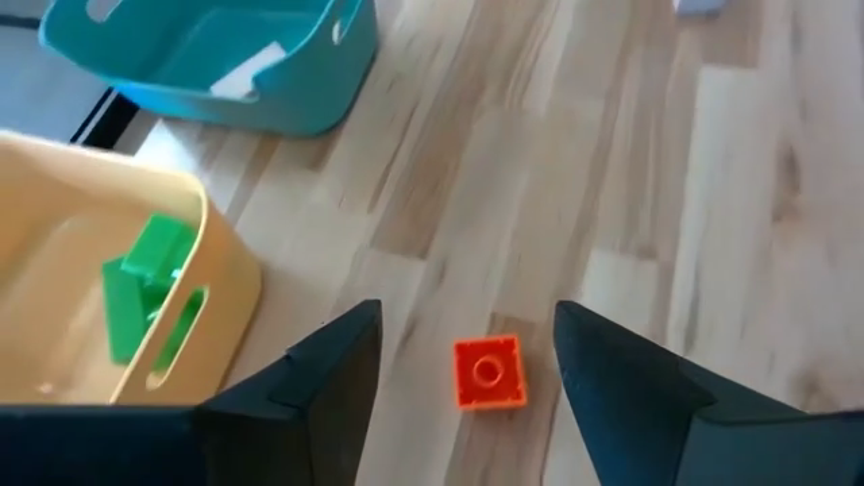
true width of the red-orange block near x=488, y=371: 32 millimetres.
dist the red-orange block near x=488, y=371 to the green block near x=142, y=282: 198 millimetres.
